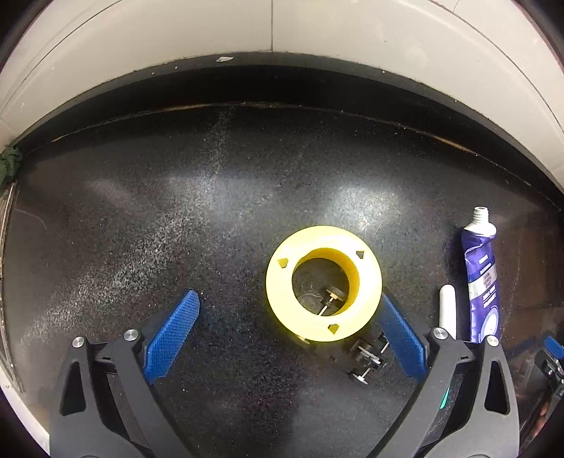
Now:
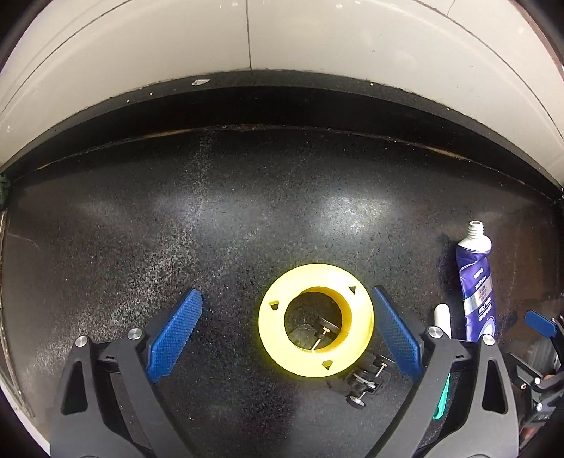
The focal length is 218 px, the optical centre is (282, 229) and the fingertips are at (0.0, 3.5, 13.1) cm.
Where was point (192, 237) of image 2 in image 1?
[205, 199]
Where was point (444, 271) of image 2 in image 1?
[449, 254]
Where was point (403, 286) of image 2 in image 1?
[409, 263]
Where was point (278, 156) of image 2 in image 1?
[293, 132]
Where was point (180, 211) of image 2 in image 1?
[195, 175]
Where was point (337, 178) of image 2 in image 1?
[348, 155]
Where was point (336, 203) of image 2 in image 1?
[347, 177]
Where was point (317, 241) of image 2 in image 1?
[327, 210]
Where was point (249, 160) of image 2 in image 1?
[266, 133]
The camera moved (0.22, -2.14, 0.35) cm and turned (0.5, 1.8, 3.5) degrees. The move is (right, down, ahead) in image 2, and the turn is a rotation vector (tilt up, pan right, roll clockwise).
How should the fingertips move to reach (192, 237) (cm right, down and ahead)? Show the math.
Same point in image 1: (205, 199)
Lens distortion: small
Without the rotation = (205, 199) rotated by (-0.5, -1.8, -3.5) degrees = (196, 206)
Shift in y = 206 − 237 = -31 px
Pixels from centre = 206 − 229 = -23 px
Depth = (focal length × move down − pixels from centre × move ahead) ÷ shift = (218 × (-2.14) − (-23) × 0.35) ÷ (-31) = (-466.52 − (-8.05)) ÷ (-31) = -458.47 ÷ (-31) = 14.8 cm
Right of the camera ≈ -6.5 cm
Down from the camera ≈ 0.6 cm
From the fingertips = (right, down, depth) − fingertips = (-6.5, 0.6, 14.8) − (0.0, 3.5, 13.1) = (-6.5, -2.9, 1.7) cm
Between the fingers? no
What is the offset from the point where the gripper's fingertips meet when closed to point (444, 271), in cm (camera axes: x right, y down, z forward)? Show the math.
Same point in image 1: (449, 254)
Lens distortion: too large to triangulate
Depth by eye ≈ 14.0 cm
Right of the camera ≈ 13.3 cm
Down from the camera ≈ 3.5 cm
From the fingertips = (right, down, depth) − fingertips = (13.3, 3.5, 14.0) − (0.0, 3.5, 13.1) = (13.3, 0.0, 0.9) cm
Between the fingers? no
